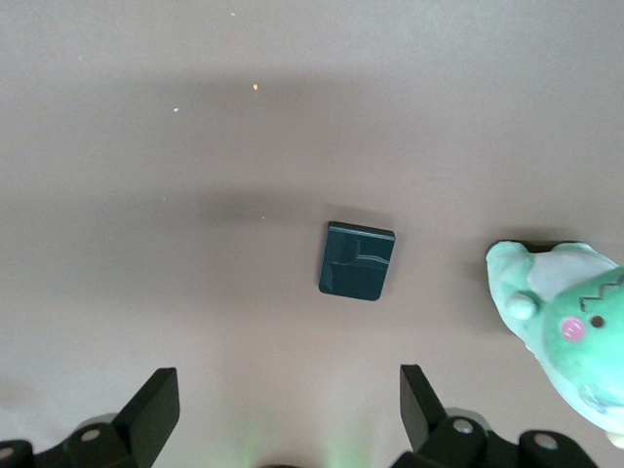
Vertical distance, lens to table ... 36.8 cm
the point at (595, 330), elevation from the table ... 15.0 cm
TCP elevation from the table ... 24.8 cm
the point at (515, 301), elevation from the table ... 8.4 cm
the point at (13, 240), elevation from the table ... 0.0 cm
